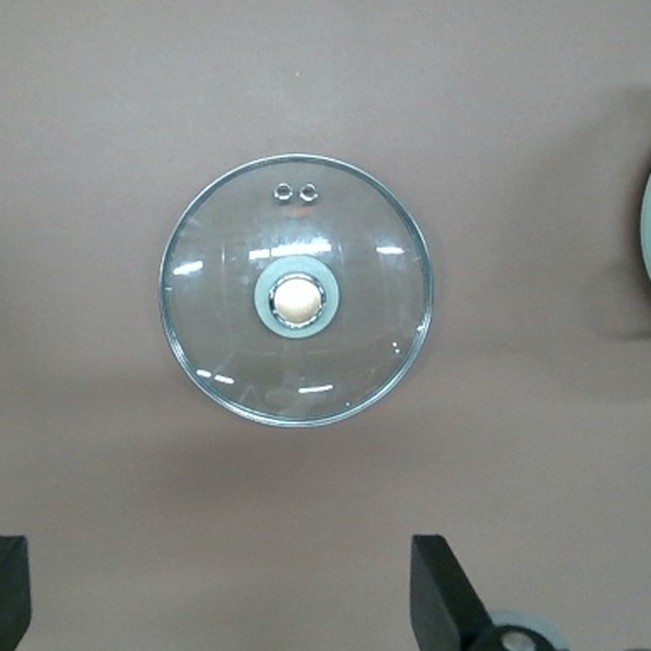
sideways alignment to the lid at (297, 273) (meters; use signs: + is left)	-0.038
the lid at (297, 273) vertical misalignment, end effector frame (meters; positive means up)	0.055
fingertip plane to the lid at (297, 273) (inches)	15.3
